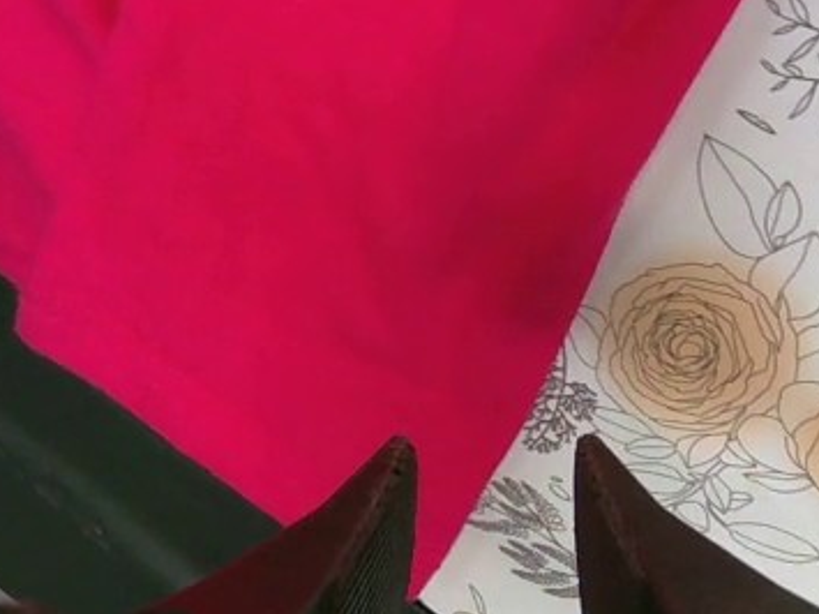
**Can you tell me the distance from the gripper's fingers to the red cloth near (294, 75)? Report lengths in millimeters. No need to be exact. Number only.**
92

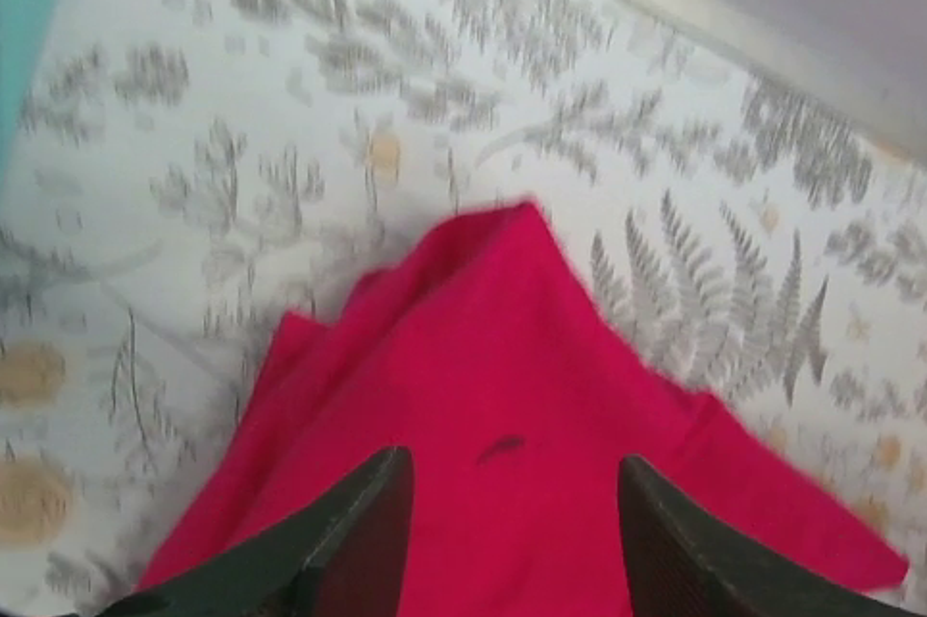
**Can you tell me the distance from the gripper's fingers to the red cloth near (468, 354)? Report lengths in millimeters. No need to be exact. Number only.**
84

